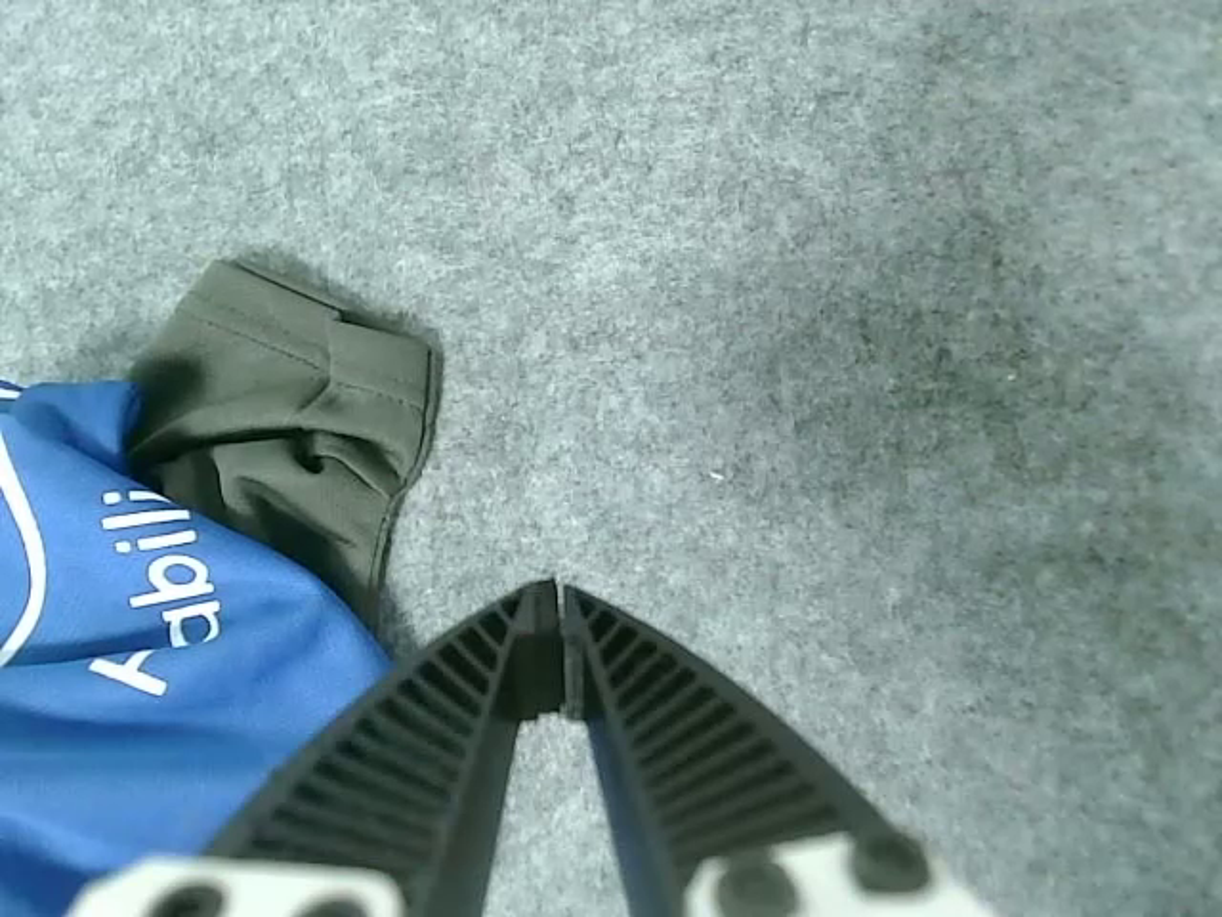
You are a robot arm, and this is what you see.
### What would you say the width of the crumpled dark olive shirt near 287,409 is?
8.3 cm

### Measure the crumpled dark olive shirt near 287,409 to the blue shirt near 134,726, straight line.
8.3 cm

